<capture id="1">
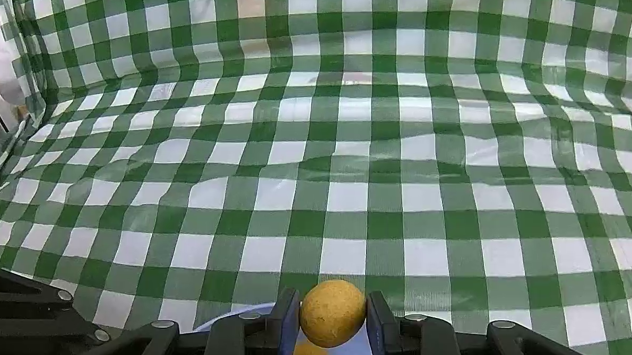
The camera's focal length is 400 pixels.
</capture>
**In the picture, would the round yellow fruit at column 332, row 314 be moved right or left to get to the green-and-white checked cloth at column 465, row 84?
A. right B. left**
A.

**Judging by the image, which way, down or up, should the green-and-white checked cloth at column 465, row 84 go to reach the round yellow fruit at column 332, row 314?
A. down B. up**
A.

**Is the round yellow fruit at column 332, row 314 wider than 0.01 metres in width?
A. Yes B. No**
A.

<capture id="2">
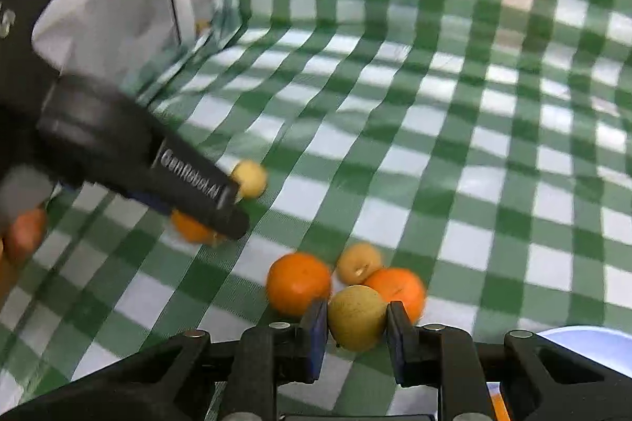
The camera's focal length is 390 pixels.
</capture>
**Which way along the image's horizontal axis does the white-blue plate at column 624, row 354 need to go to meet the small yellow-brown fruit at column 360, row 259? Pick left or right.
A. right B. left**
B.

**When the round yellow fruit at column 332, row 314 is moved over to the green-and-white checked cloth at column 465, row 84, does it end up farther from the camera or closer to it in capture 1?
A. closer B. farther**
B.

